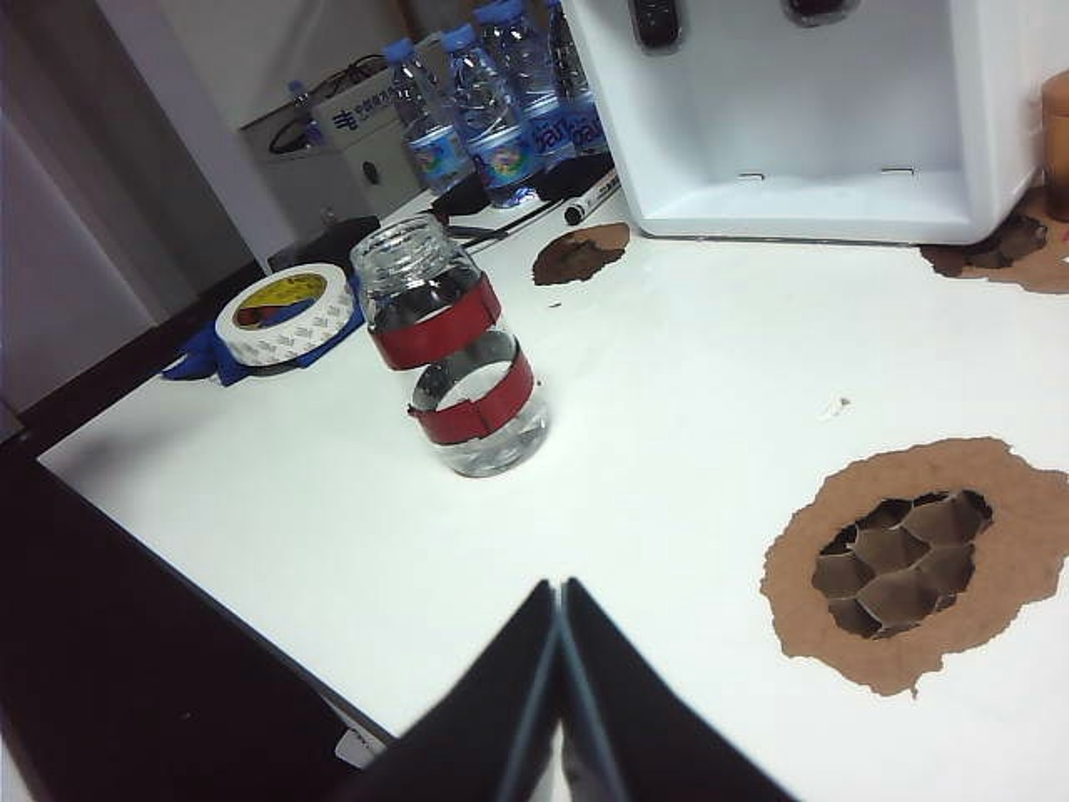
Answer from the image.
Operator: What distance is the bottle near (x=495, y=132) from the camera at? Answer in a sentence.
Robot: Its depth is about 73.2 cm.
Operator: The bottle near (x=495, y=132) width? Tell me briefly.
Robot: roughly 5.9 cm
